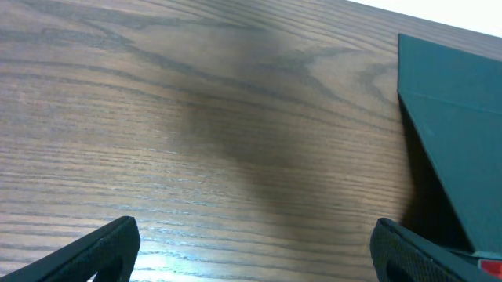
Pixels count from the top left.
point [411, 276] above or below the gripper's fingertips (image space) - below
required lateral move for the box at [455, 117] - right
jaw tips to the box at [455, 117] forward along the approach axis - 9 inches
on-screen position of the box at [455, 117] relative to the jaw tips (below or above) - above
